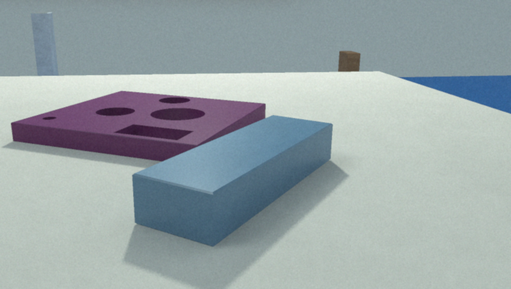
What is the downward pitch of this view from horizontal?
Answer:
17 degrees
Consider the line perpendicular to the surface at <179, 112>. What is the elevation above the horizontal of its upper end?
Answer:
0 degrees
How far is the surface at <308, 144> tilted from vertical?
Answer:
0 degrees
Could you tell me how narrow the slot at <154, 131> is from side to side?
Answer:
2.5 centimeters
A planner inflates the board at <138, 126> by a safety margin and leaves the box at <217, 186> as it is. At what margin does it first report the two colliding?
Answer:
2.3 centimeters
